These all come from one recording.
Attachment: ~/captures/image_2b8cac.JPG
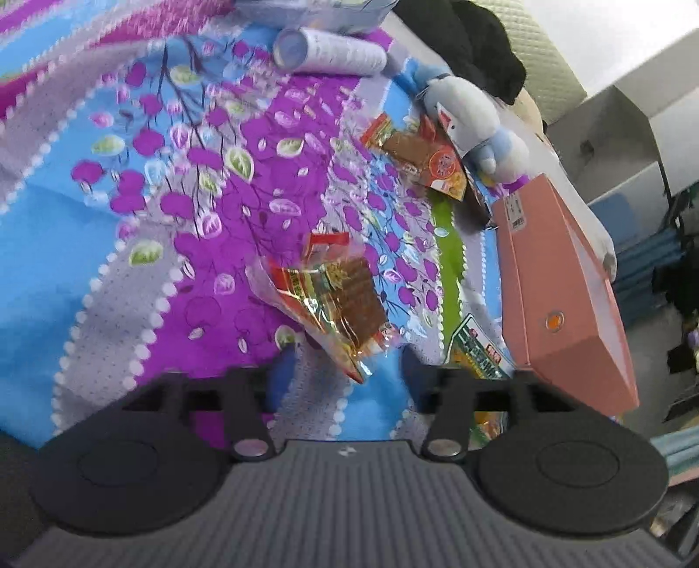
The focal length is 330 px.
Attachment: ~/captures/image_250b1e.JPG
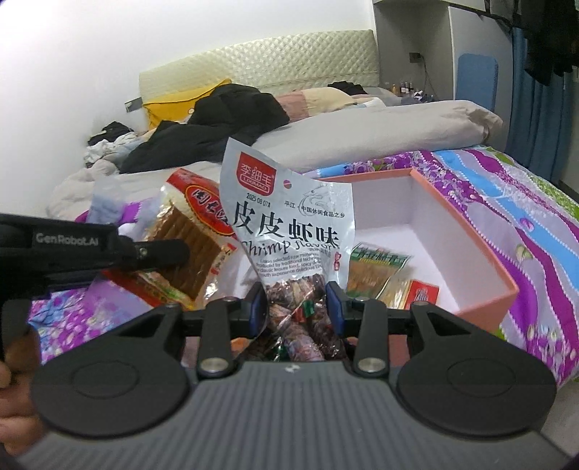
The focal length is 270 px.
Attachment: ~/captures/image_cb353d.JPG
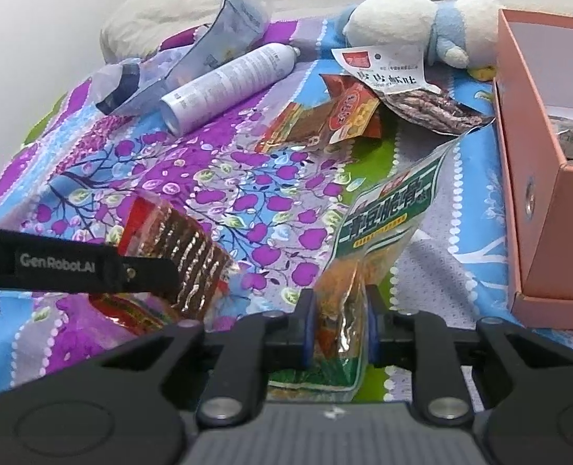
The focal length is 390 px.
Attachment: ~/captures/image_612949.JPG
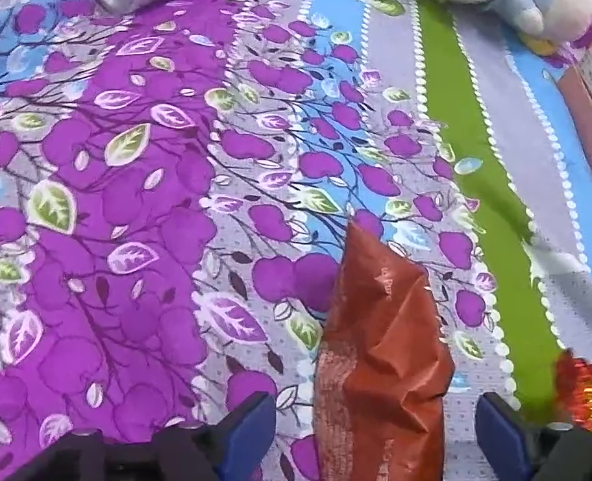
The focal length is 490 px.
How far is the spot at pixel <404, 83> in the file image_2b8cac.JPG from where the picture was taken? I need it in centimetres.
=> From where the picture was taken, the spot at pixel <404, 83> in the file image_2b8cac.JPG is about 49.2 cm away.
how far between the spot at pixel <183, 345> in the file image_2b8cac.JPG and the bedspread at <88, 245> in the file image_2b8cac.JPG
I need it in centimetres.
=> The vector from the spot at pixel <183, 345> in the file image_2b8cac.JPG to the bedspread at <88, 245> in the file image_2b8cac.JPG has a length of 7.3 cm.
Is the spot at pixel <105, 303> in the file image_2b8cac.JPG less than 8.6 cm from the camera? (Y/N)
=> N.
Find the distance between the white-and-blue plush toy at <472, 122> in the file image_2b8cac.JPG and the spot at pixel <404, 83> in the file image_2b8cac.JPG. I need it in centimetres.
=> A string stretched from the white-and-blue plush toy at <472, 122> in the file image_2b8cac.JPG to the spot at pixel <404, 83> in the file image_2b8cac.JPG would measure 14.1 cm.
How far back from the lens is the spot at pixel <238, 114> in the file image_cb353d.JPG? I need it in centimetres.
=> The camera sees the spot at pixel <238, 114> in the file image_cb353d.JPG at a depth of 47.8 cm.
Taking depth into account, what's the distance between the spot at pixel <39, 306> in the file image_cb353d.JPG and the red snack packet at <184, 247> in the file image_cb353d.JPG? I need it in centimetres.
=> The distance of the spot at pixel <39, 306> in the file image_cb353d.JPG from the red snack packet at <184, 247> in the file image_cb353d.JPG is about 18.5 cm.
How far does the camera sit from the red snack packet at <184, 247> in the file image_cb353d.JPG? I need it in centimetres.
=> The distance between the lens and the red snack packet at <184, 247> in the file image_cb353d.JPG is 22.4 cm.
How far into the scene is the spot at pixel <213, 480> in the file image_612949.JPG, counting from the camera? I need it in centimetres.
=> The distance from the camera to the spot at pixel <213, 480> in the file image_612949.JPG is 7.6 cm.
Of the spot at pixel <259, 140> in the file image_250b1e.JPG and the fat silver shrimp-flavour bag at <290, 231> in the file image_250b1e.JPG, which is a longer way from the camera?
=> As for the spot at pixel <259, 140> in the file image_250b1e.JPG and the fat silver shrimp-flavour bag at <290, 231> in the file image_250b1e.JPG, the farther away is the spot at pixel <259, 140> in the file image_250b1e.JPG.
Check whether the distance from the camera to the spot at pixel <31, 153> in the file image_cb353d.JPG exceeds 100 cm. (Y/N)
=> N.
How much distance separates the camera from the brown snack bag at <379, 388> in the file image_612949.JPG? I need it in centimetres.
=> The distance from the camera to the brown snack bag at <379, 388> in the file image_612949.JPG comes out to 13.8 cm.
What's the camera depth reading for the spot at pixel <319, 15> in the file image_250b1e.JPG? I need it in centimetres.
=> In camera coordinates, the spot at pixel <319, 15> in the file image_250b1e.JPG has a depth of 154.9 cm.
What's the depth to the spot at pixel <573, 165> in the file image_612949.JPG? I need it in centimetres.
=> Looking through the camera, the spot at pixel <573, 165> in the file image_612949.JPG is about 31.7 cm away.
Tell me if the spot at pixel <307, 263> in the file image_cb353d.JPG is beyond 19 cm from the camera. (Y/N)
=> Y.
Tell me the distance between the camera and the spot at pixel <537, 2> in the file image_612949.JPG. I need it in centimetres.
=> The depth of the spot at pixel <537, 2> in the file image_612949.JPG is 39.0 cm.
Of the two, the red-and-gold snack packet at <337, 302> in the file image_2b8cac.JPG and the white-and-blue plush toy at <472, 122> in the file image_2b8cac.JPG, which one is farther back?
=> When the red-and-gold snack packet at <337, 302> in the file image_2b8cac.JPG and the white-and-blue plush toy at <472, 122> in the file image_2b8cac.JPG are compared by camera distance, the farther is the white-and-blue plush toy.
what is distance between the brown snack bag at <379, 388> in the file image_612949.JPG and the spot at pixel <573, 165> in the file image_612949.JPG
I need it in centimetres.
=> Going straight from the brown snack bag at <379, 388> in the file image_612949.JPG to the spot at pixel <573, 165> in the file image_612949.JPG covers 27.3 cm.
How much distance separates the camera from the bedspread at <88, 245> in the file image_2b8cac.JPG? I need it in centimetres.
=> The distance from the camera to the bedspread at <88, 245> in the file image_2b8cac.JPG comes out to 12.4 cm.
